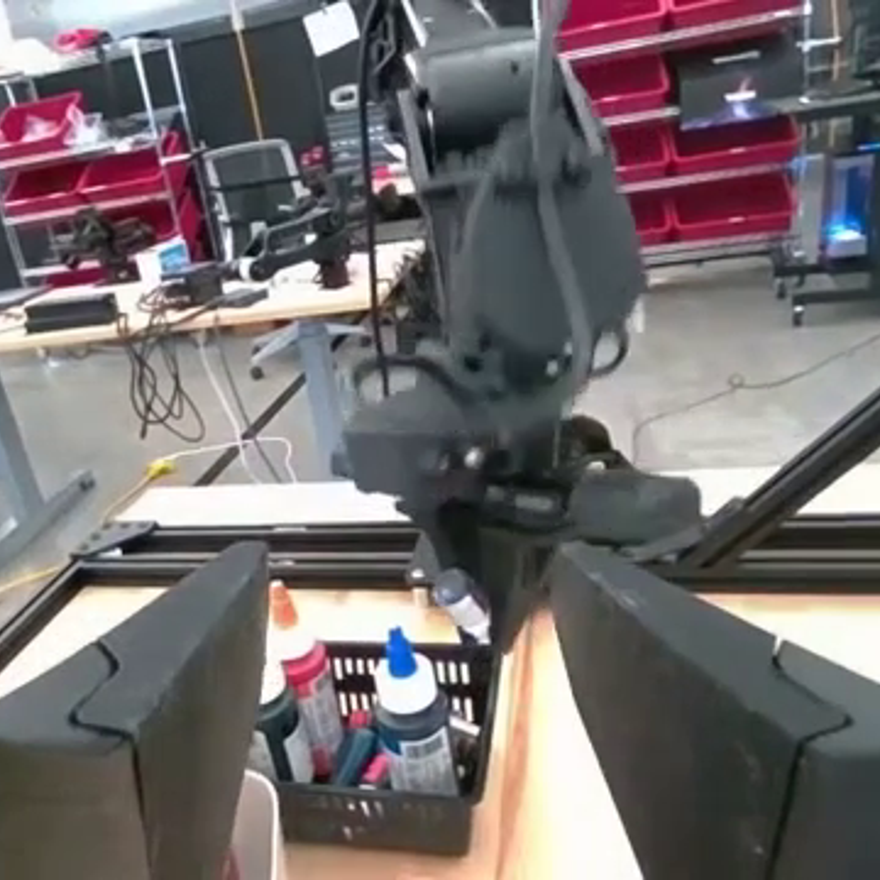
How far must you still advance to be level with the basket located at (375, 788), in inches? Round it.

9 inches

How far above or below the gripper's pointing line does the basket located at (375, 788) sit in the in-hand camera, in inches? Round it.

down by 10 inches

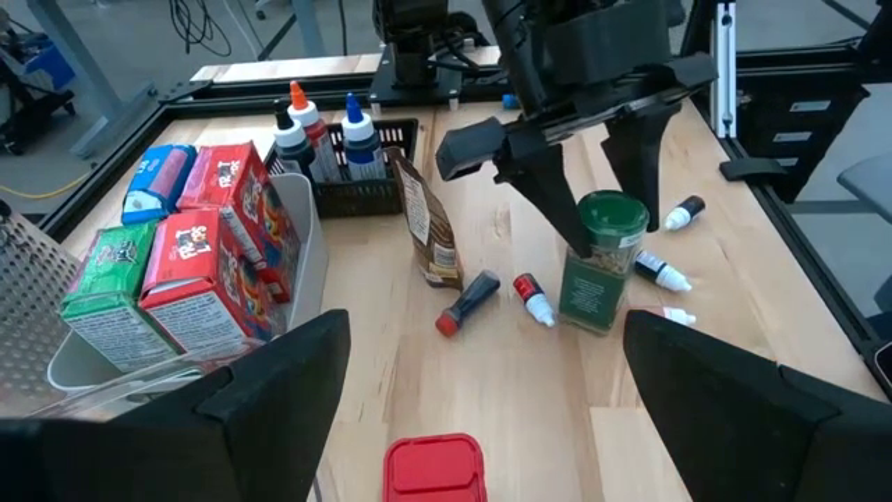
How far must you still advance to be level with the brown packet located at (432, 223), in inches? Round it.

9 inches

